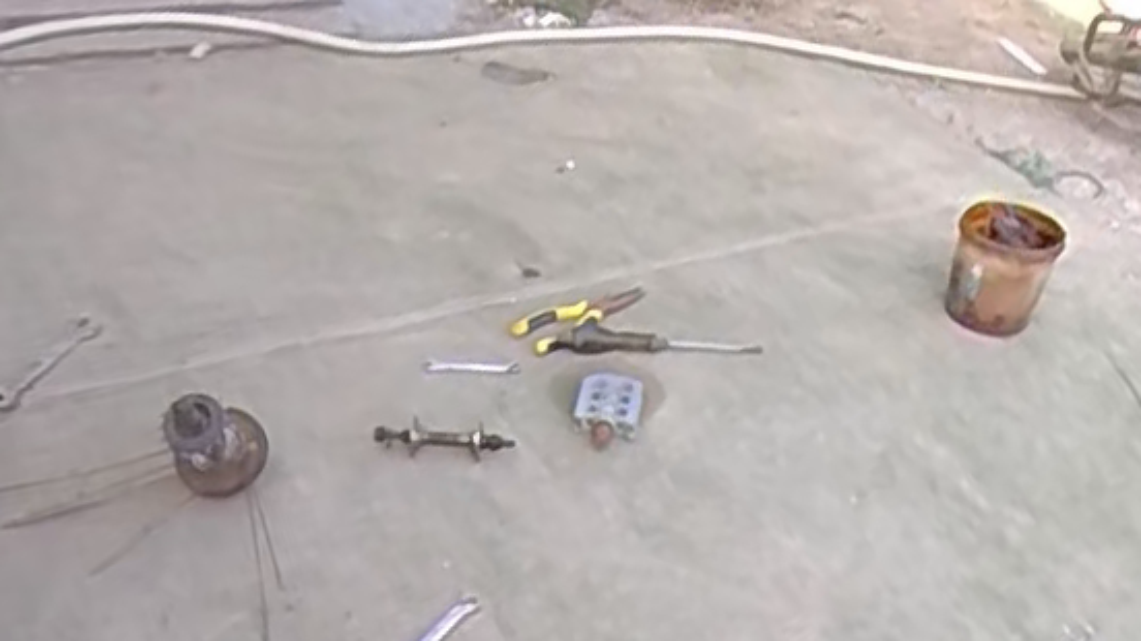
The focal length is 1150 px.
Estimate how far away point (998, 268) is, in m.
1.333
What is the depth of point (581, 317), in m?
1.365
